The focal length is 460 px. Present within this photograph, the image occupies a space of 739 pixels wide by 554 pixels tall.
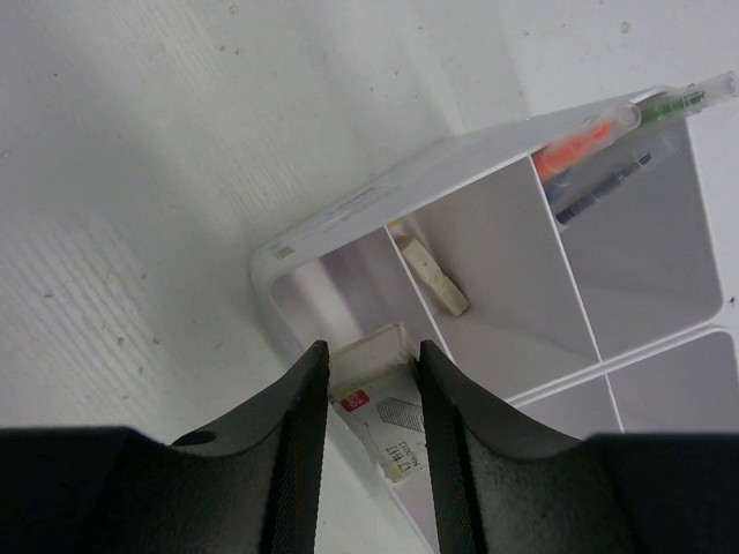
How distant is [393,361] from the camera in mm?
136

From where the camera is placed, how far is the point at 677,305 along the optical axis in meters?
0.187

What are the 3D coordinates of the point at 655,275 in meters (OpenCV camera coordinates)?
(0.118, -0.004, 0.192)

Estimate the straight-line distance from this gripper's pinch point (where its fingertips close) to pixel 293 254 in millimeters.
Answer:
50

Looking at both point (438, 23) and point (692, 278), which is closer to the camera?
point (692, 278)

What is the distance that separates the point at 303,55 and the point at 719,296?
21.3cm

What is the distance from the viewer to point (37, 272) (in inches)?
7.82

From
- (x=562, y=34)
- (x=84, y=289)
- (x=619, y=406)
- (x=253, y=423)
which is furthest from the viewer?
(x=562, y=34)

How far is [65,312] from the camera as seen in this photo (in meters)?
0.206

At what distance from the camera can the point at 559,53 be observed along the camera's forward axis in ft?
0.928

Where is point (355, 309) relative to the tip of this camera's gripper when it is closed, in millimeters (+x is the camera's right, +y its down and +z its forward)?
(-12, -4, 100)

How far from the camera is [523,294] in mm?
208

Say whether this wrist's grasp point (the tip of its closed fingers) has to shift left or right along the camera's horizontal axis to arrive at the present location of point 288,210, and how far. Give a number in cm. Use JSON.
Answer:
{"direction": "left", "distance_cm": 4.6}

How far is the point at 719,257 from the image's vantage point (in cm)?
38.9

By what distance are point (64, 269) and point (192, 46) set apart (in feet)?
0.382

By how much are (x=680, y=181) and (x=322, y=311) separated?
0.172 metres

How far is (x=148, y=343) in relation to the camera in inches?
8.75

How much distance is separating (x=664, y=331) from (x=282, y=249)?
0.529 feet

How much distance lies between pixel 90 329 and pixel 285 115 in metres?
0.139

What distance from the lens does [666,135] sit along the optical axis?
0.485 ft

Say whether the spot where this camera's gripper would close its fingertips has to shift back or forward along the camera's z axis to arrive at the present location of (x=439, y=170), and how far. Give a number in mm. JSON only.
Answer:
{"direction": "forward", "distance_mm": 38}

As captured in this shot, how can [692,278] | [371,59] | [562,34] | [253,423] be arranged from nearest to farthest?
[253,423] < [692,278] < [371,59] < [562,34]

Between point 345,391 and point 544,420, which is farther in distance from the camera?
point 544,420

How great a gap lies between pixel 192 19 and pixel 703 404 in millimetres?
297

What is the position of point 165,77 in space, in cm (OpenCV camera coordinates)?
(-9.6, -9.3, 20.3)

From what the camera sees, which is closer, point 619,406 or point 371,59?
point 371,59

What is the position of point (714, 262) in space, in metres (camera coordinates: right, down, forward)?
(0.126, -0.008, 0.169)
